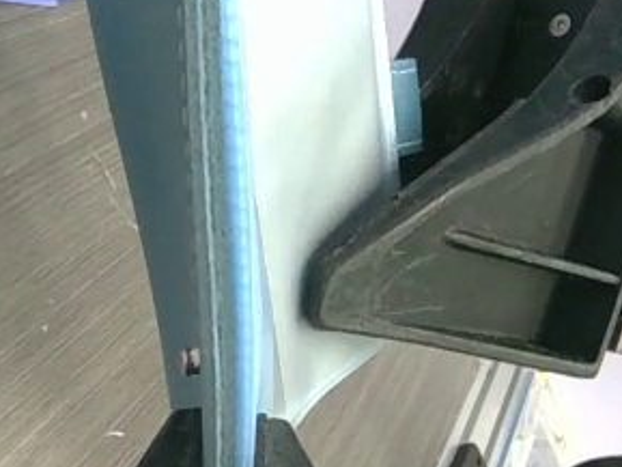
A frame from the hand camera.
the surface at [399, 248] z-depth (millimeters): 187
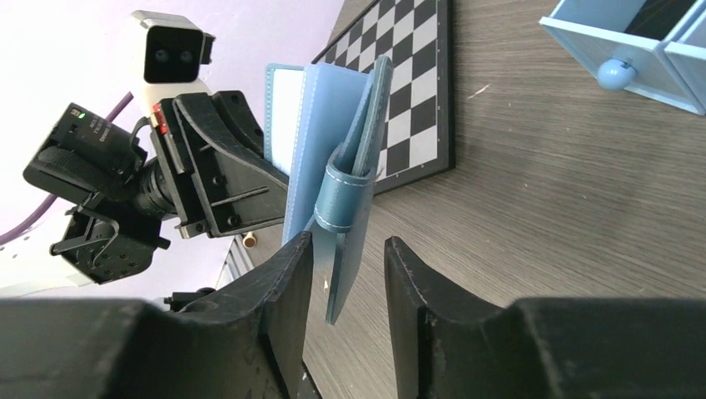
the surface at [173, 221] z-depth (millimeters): 740
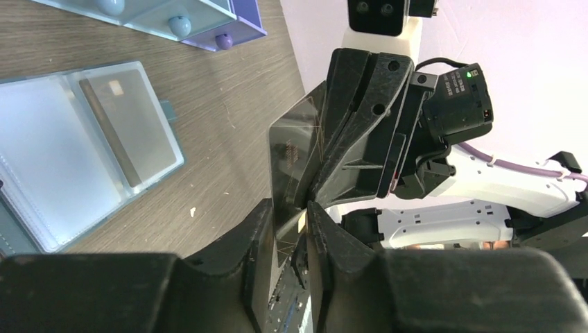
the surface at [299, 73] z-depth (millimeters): 730
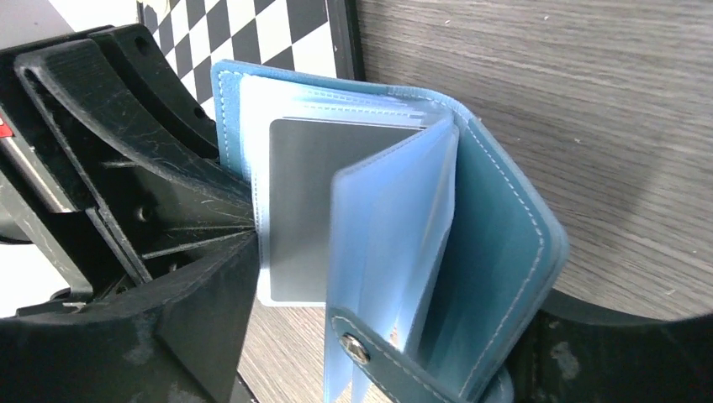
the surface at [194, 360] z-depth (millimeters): 89
